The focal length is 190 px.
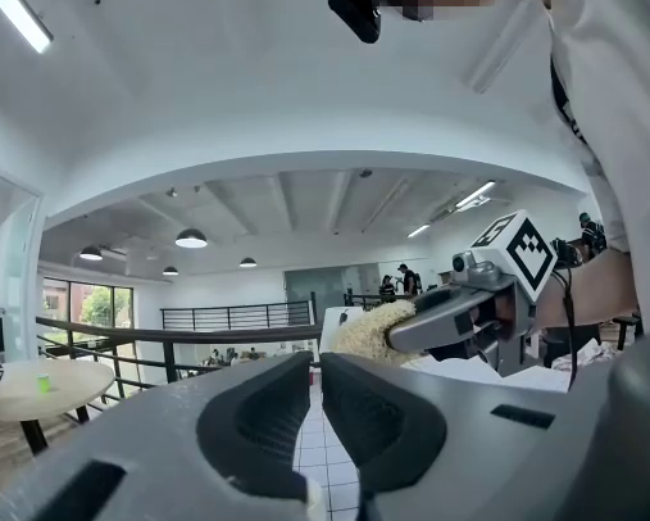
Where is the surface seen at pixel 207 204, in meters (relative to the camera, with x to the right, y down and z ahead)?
(-2.913, -1.384, 4.230)

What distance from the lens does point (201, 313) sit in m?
6.392

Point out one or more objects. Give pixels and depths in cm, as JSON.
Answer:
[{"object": "brush", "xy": [366, 330], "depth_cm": 18.2}]

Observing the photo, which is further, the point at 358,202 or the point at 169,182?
the point at 358,202

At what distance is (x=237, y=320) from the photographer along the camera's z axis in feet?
21.615

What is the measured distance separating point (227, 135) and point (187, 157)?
13.78 inches

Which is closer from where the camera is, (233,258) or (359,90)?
(359,90)

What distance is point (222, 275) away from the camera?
638.2 cm

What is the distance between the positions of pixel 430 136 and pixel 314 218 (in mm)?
4832

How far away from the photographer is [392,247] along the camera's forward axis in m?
6.990

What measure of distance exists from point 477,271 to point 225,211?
5481mm

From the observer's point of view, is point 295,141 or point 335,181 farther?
point 335,181

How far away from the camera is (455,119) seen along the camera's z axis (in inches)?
58.07

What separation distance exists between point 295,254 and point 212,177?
521.1 cm

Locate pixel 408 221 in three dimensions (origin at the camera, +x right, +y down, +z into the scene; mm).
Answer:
(2912, -1361, 6413)

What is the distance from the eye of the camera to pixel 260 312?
6.746 m

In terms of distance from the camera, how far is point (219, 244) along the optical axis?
20.745ft

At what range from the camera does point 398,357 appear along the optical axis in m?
0.174
